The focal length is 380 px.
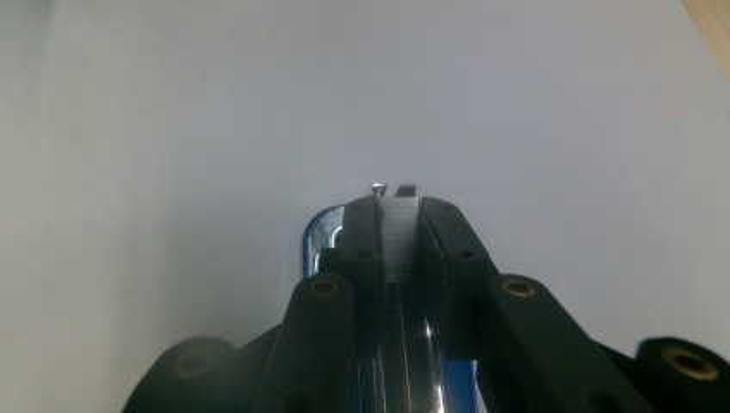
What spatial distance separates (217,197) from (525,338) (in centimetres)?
12.8

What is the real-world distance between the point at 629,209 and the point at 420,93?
10.8cm

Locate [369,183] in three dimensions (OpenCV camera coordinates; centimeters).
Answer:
(0.2, -1.0, 15.9)

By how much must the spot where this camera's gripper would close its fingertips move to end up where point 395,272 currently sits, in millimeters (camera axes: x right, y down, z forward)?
(-1, 11, -15)

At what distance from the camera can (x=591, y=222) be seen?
6.38 inches

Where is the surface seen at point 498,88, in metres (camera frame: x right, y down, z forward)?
(0.067, -0.059, 0.186)

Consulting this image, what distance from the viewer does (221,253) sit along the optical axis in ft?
0.466

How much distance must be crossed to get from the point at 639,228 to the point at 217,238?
0.179 meters

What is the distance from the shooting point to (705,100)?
0.641ft

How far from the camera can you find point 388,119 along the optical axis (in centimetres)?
17.3

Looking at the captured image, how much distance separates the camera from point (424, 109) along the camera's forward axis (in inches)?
6.96

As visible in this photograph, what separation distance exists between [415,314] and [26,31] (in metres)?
0.217

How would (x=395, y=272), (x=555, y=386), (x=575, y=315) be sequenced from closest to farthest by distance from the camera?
(x=555, y=386)
(x=395, y=272)
(x=575, y=315)

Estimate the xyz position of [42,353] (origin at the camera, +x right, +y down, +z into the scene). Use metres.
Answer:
(-0.107, 0.049, 0.124)

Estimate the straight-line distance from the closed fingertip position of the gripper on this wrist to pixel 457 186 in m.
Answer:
0.061

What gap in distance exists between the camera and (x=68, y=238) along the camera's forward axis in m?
0.139

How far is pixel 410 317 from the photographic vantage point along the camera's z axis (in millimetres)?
97

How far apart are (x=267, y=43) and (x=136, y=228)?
105 mm

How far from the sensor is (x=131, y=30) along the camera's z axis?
7.07 inches

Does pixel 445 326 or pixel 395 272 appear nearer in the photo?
pixel 445 326

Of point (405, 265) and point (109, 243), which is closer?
point (405, 265)

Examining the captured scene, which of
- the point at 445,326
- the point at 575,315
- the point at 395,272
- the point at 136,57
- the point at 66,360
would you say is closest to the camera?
the point at 445,326

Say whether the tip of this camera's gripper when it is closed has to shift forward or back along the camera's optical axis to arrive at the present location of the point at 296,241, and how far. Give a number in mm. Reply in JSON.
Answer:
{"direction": "forward", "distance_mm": 34}

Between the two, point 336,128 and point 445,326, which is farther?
point 336,128

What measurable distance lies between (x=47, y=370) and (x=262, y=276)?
7.4 cm

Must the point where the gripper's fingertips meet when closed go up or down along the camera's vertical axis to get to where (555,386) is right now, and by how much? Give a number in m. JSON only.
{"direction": "down", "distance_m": 0.016}

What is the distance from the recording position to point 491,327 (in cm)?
6.6
